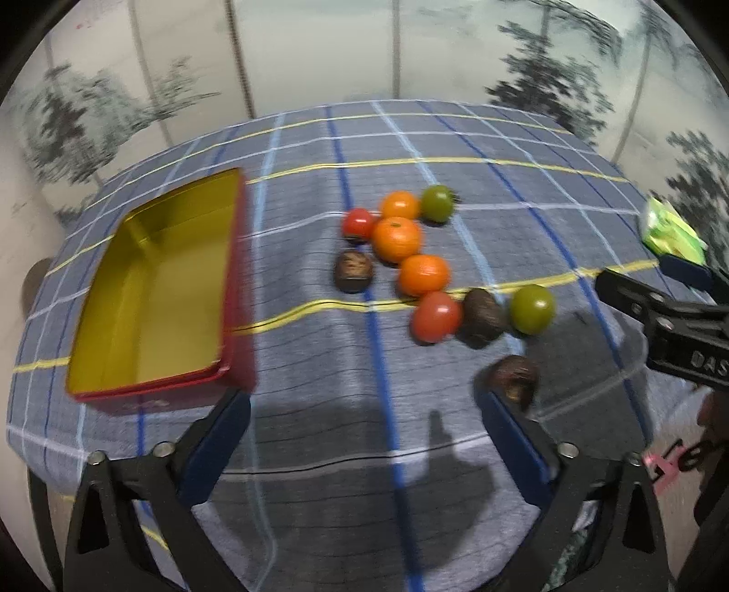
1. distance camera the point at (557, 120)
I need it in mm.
680 mm
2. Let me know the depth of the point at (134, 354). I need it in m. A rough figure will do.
0.19 m
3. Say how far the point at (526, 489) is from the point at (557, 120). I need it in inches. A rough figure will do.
46 in
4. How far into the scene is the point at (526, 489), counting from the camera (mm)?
63 mm
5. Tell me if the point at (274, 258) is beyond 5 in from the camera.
Yes
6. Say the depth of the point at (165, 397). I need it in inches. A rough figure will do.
6 in
